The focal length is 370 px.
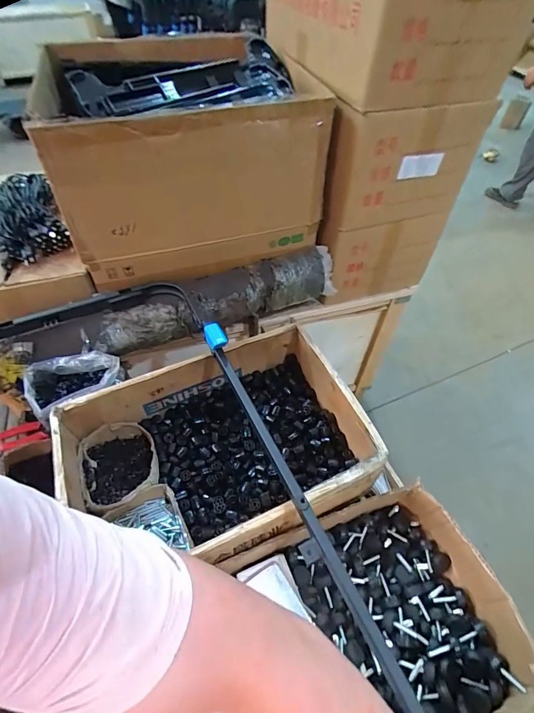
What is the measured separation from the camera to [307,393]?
0.828 metres

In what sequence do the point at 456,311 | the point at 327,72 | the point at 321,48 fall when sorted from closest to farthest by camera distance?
1. the point at 321,48
2. the point at 327,72
3. the point at 456,311

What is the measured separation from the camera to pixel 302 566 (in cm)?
62.9

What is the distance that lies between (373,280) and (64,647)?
1.048m

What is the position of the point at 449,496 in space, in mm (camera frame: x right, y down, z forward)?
(841, 642, 1694)

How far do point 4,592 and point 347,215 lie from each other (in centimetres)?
89.8

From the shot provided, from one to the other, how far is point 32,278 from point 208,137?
1.633 ft

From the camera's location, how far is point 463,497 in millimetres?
1677

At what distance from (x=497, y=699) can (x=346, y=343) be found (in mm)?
995

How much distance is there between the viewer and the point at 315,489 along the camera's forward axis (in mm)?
587

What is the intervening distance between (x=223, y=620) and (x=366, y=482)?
1.365ft

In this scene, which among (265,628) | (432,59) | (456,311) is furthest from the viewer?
(456,311)

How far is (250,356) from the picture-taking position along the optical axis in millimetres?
820

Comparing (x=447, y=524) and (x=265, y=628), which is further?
(x=447, y=524)

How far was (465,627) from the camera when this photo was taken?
57.6cm

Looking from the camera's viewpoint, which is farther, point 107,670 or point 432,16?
point 432,16

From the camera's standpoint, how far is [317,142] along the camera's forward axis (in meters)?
0.757

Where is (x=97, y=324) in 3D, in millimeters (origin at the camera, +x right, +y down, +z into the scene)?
(-367, -68, 797)

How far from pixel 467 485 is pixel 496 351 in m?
0.681

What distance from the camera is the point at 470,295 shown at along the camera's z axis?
182.6 centimetres

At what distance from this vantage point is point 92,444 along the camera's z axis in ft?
2.488

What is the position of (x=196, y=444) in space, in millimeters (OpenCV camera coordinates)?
(-146, 182, 765)

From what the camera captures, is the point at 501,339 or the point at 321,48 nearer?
the point at 321,48
